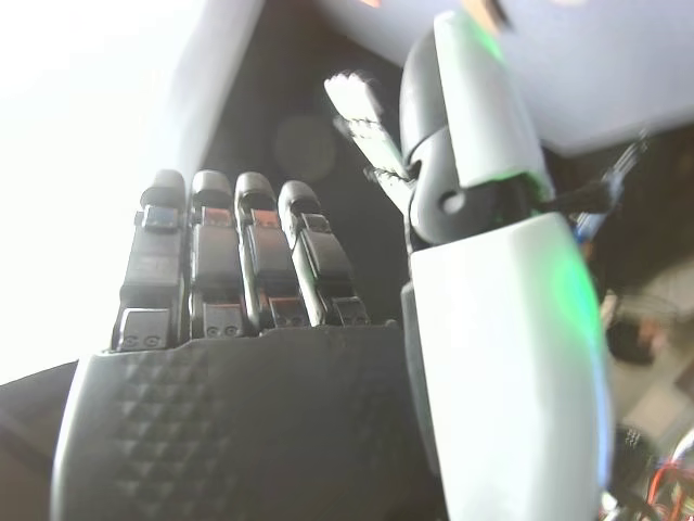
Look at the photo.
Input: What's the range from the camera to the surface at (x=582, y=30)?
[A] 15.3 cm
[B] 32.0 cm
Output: [B] 32.0 cm
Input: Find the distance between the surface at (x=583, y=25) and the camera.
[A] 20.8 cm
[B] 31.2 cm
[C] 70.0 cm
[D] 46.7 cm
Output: [B] 31.2 cm
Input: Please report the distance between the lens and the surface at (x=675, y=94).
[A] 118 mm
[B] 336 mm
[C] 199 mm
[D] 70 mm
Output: [B] 336 mm
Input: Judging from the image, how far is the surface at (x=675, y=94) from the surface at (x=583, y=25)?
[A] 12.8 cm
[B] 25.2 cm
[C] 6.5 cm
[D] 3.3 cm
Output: [A] 12.8 cm
